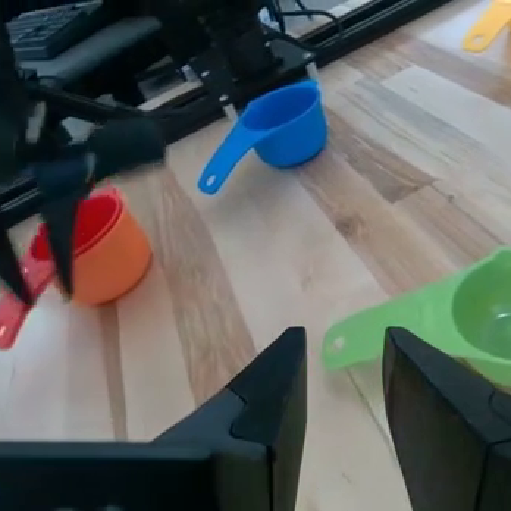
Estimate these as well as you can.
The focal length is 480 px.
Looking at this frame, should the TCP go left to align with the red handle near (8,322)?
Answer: yep
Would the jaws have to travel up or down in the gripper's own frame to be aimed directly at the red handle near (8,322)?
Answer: It's down in the gripper's frame.
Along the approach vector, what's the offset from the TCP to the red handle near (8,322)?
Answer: 20.0 centimetres from the fingertips.
